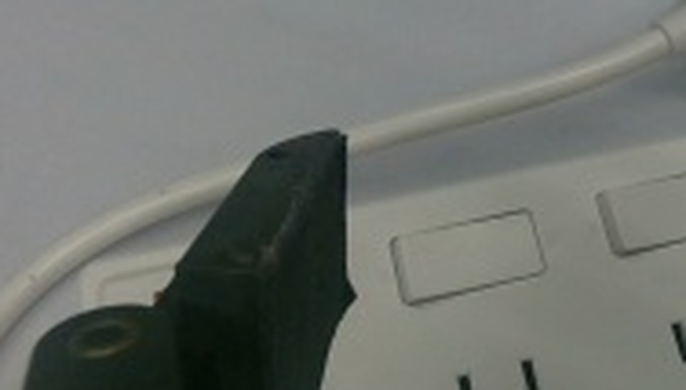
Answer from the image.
Operator: I'd like the distance from the camera to the surface at (268, 351). In inches, please. No need to be exact. Say it as you would aloud.
Robot: Three inches.
Operator: Depth estimate for the power strip seen at (647, 344), please. In inches, please. No need to be exact. Say it as you would aloud.
Robot: Six inches.
